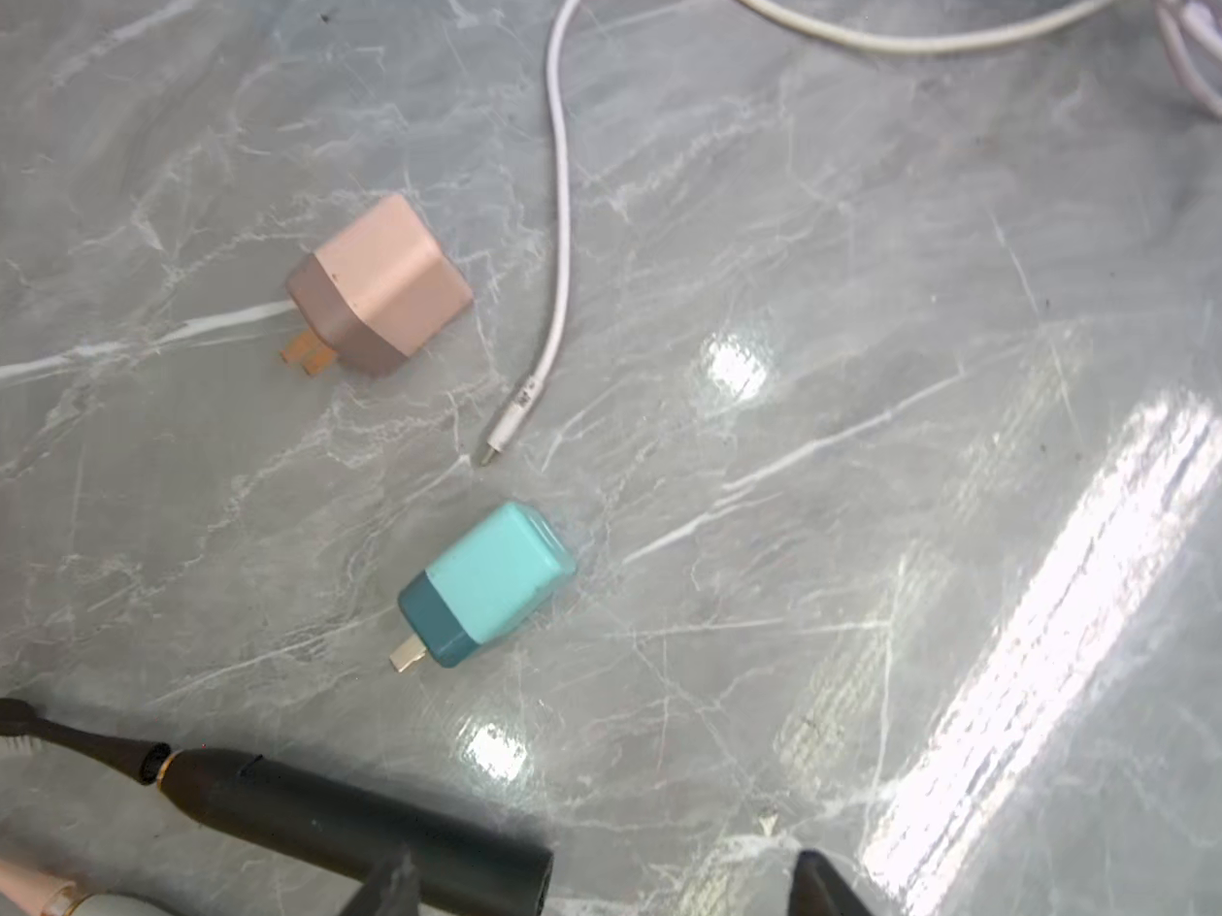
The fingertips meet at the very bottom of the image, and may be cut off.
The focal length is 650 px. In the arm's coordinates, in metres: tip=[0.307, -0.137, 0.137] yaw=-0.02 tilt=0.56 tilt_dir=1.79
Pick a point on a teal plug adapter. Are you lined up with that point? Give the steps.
Teal plug adapter: pixel (501, 571)
Spot straight below the gripper: (663, 710)
Error right in the image ≈ -0.044 m
Error up in the image ≈ 0.044 m
Image right, in the arm's axes = (cos(yaw), sin(yaw)) = (cos(-0.02), sin(-0.02)) = (1.000, -0.020)
Image up, in the arm's axes = (-sin(yaw), cos(yaw)) = (0.020, 1.000)
Move = error right * image right + error up * image up = -0.044 * (1.000, -0.020) + 0.044 * (0.020, 1.000) = (-0.043, 0.045) m
Target = tip + move = (0.307, -0.137) + (-0.043, 0.045) = (0.264, -0.092) m
Distance to move = sqrt((-0.043)^2 + 0.045^2) = 0.062 m
Lined up (within 0.02 m)? 0.062 >= 0.02, so no
